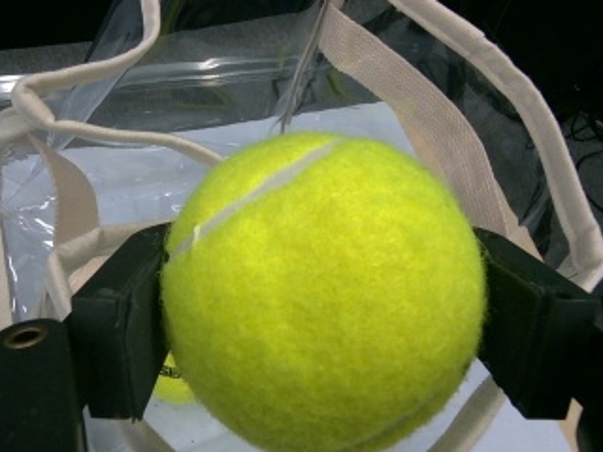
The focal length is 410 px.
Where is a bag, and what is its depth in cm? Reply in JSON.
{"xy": [409, 80], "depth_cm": 21.8}
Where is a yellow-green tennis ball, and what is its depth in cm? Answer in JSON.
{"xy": [325, 268], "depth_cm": 6.7}
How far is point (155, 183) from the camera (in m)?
0.344
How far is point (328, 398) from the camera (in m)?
0.067
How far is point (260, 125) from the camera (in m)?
0.388
